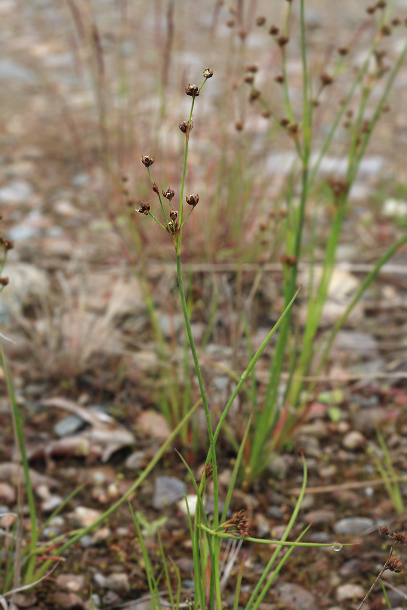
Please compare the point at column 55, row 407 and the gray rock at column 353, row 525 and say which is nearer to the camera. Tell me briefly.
The gray rock at column 353, row 525 is in front.
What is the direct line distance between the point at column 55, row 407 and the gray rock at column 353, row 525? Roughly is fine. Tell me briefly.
It comes to 224 millimetres.
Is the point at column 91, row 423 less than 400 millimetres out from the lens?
No.
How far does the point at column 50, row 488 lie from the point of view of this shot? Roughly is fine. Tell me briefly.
Maybe 518 millimetres.
